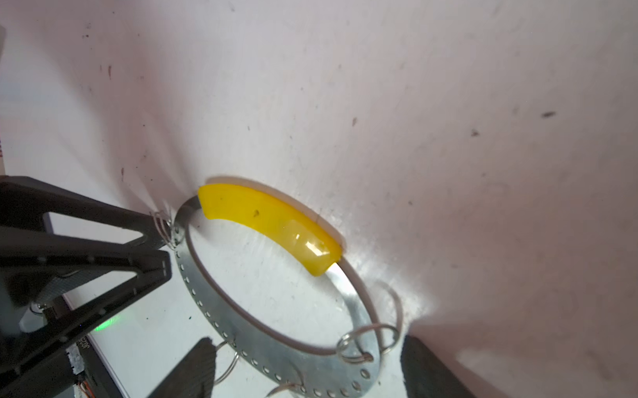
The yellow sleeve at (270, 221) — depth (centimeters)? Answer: Estimated at 11.7 centimeters.
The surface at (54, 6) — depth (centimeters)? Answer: Estimated at 18.9 centimeters.
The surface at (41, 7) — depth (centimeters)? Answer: Estimated at 20.1 centimeters.
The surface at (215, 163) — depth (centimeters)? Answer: Estimated at 13.2 centimeters.
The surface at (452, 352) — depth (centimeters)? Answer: Estimated at 9.1 centimeters.
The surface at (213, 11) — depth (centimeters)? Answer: Estimated at 11.4 centimeters.
